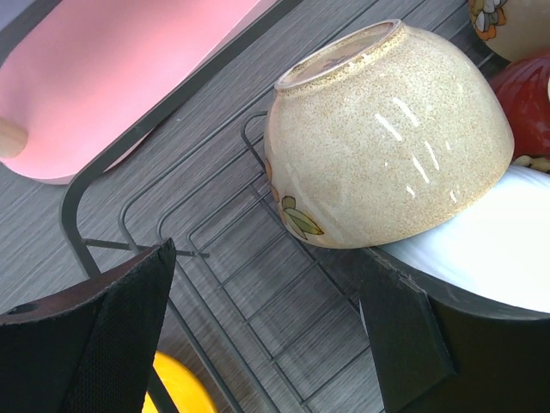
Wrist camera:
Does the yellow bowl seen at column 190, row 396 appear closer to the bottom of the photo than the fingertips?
Yes.
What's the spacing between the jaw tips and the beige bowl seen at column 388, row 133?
The gap is 7.0 cm.
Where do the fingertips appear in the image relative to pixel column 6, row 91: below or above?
In the image, the fingertips are below pixel column 6, row 91.
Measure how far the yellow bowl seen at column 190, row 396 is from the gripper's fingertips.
My estimate: 10.4 cm.
